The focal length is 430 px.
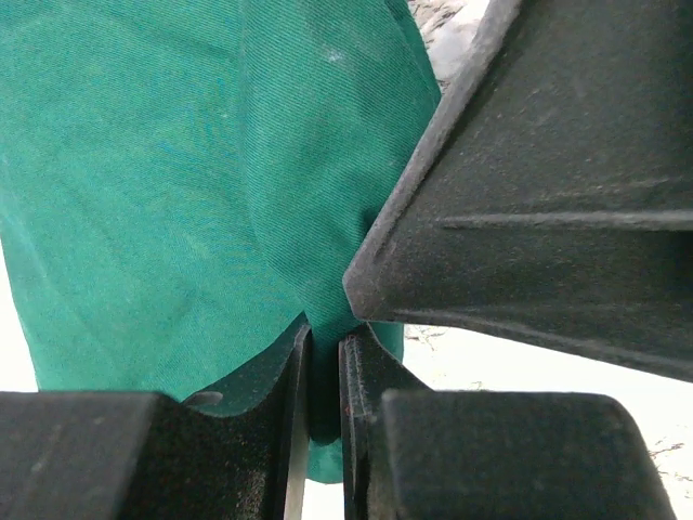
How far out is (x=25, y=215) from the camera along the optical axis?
0.181m

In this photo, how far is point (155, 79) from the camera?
0.149 meters

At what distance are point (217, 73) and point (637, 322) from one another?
0.460 feet

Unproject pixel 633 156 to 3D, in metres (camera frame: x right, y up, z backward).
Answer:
(0.041, 0.016, -0.060)

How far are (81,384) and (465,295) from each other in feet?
0.648

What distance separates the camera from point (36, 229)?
0.593 feet

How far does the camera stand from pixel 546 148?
6.6 centimetres

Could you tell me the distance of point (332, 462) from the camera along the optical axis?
6.45 inches

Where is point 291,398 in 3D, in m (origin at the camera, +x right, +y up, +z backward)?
(-0.011, -0.026, -0.082)

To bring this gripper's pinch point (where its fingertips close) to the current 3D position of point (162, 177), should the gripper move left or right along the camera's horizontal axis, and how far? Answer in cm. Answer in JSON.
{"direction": "left", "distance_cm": 6.4}

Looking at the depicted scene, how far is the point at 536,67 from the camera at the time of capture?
6.1 cm

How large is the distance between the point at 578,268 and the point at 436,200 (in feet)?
0.089

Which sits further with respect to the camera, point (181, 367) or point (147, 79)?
point (181, 367)

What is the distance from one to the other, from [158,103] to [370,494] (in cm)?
15.0

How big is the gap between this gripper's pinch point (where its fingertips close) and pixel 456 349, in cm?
8.4

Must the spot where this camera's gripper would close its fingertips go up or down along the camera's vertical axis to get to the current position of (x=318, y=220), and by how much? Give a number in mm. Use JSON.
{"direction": "up", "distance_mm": 31}

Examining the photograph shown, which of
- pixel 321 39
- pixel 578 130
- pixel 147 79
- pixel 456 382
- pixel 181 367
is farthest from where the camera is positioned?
pixel 456 382

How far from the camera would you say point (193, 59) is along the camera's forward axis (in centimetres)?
14.3

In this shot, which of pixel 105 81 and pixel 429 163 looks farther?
pixel 105 81

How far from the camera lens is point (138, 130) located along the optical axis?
157mm

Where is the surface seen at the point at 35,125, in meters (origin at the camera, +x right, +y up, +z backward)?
(-0.125, 0.056, -0.167)

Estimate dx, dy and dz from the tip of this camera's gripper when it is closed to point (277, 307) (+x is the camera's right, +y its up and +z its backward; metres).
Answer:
(-0.021, 0.002, -0.016)

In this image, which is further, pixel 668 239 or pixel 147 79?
pixel 147 79

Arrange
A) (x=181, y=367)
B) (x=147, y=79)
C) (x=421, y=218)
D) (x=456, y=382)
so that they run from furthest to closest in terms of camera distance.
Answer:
(x=456, y=382), (x=181, y=367), (x=147, y=79), (x=421, y=218)

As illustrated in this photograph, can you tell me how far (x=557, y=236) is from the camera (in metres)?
0.071

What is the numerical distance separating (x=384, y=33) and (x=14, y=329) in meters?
0.356
